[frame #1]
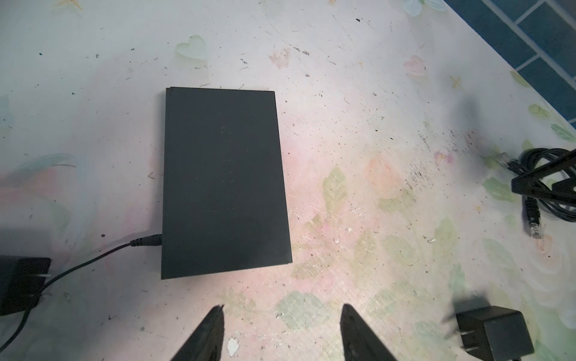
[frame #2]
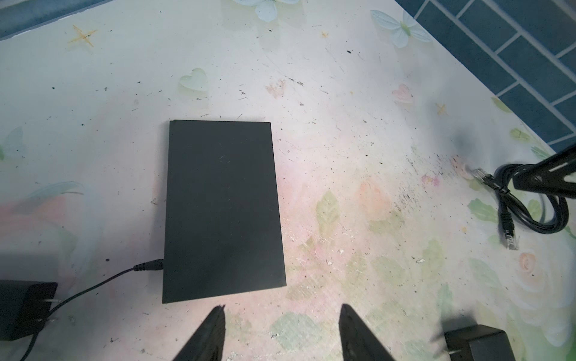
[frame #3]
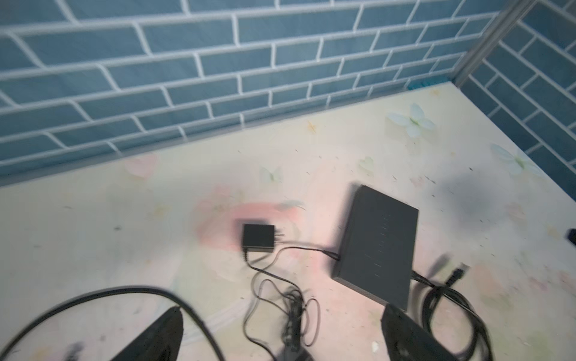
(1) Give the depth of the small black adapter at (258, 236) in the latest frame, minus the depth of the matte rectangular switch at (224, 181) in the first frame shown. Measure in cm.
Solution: 12.2 cm
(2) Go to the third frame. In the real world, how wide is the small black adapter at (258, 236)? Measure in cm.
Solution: 4.7 cm
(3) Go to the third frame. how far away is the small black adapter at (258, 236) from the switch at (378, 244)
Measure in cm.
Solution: 18.5 cm
